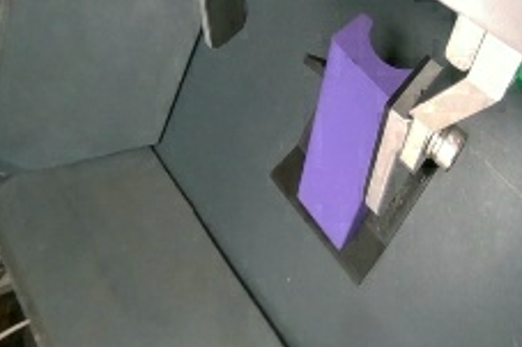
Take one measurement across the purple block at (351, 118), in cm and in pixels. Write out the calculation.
Real size ≈ 14.5 cm
Endpoints: (319, 225), (372, 51)
Apparent size = √((372 - 319)² + (225 - 51)²) = 182 px
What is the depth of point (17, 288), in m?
0.439
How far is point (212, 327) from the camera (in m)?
0.416
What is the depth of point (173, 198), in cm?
47.7
